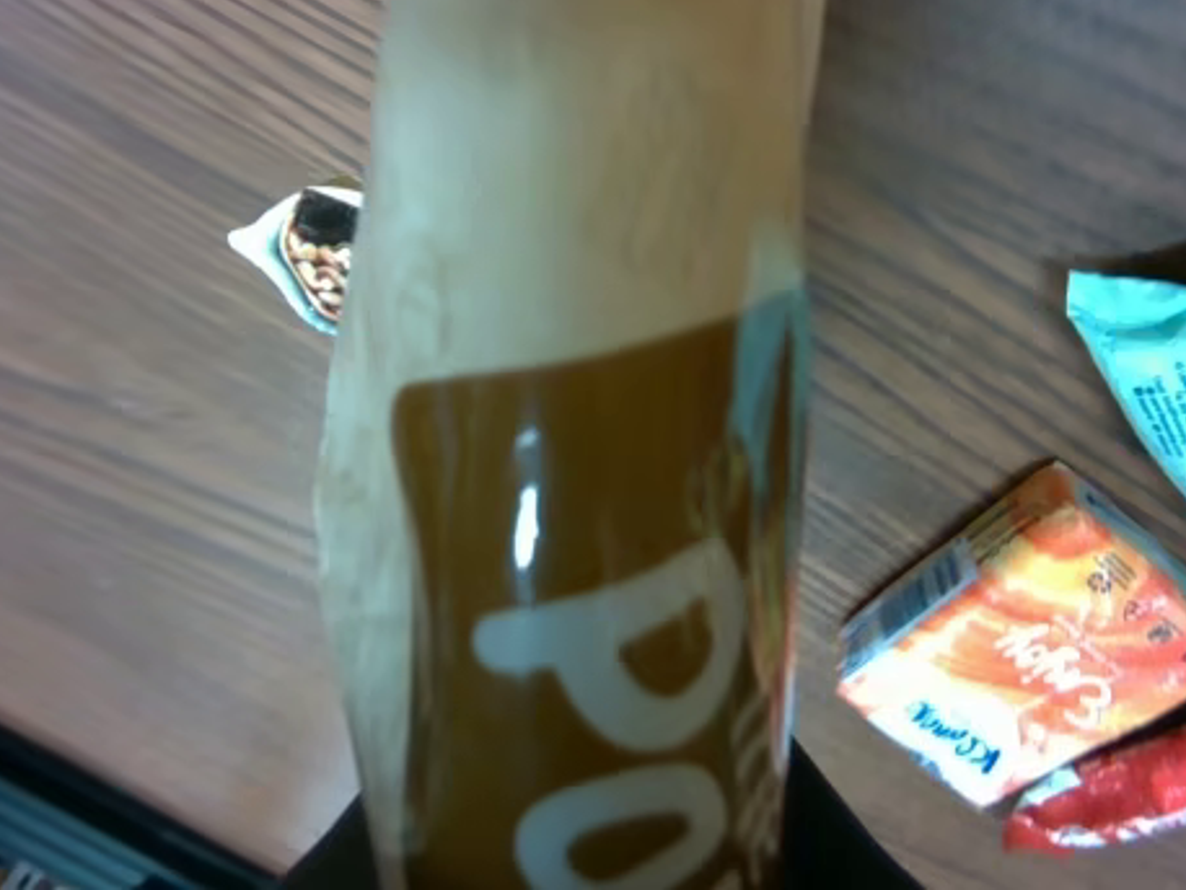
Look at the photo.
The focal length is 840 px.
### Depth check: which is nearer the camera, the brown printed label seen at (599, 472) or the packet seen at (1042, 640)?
The brown printed label.

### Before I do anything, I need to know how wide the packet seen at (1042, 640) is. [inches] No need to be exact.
3 inches.

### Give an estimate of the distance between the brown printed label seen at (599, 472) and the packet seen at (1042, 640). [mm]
173 millimeters.

